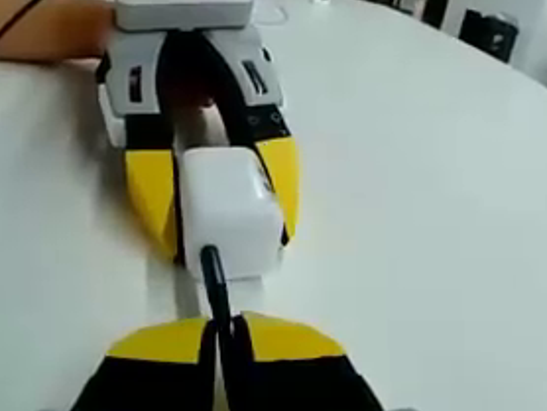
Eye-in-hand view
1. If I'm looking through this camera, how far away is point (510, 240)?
~249 mm
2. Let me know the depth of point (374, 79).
~498 mm
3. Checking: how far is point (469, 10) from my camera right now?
~2547 mm
